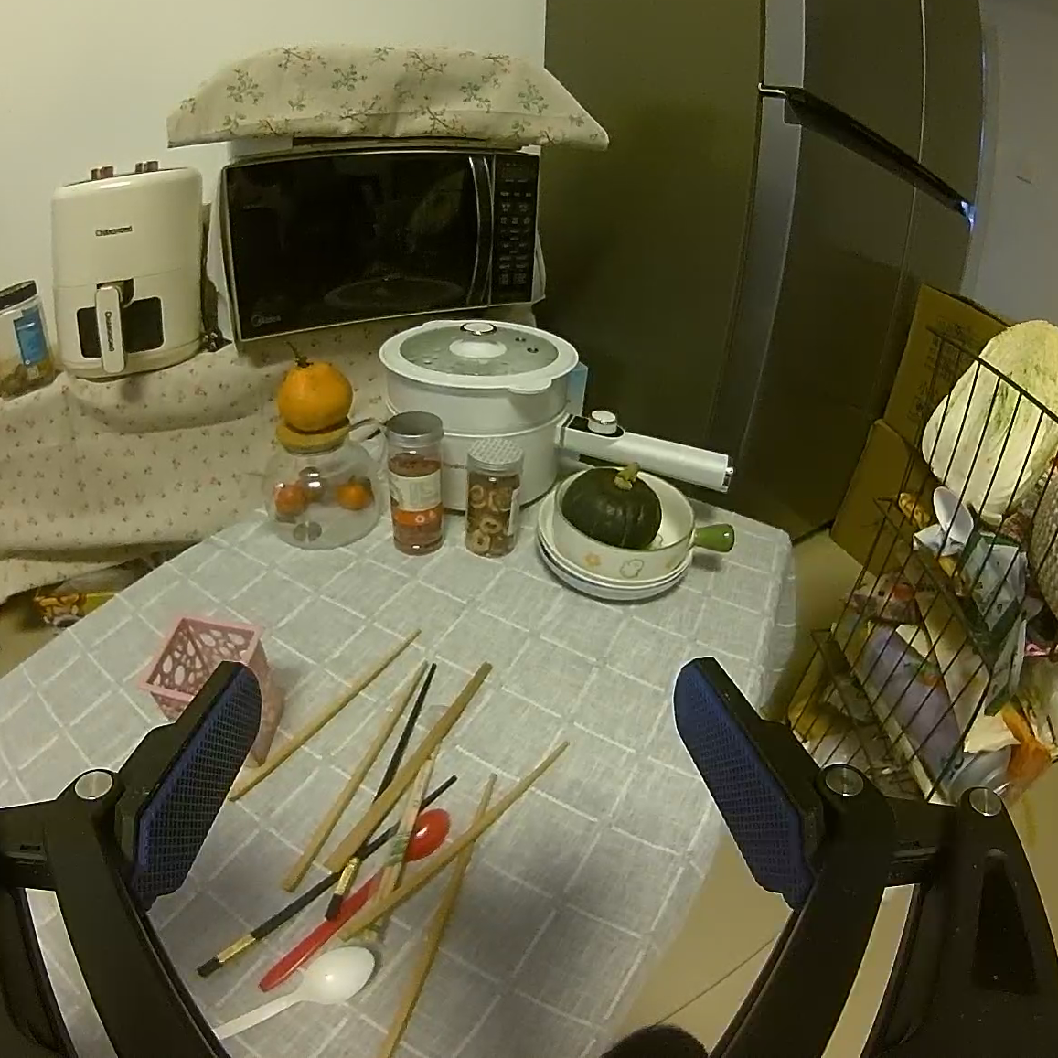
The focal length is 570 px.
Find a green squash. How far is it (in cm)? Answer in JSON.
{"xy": [611, 507], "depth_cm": 52.2}
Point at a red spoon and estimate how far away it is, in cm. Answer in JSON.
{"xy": [432, 824], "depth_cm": 35.5}
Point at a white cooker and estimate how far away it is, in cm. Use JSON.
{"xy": [494, 379], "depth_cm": 56.5}
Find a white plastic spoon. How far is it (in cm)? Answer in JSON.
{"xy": [347, 968], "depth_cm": 25.7}
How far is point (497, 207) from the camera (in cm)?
70.8
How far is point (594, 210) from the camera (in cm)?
87.4
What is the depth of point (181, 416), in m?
0.717
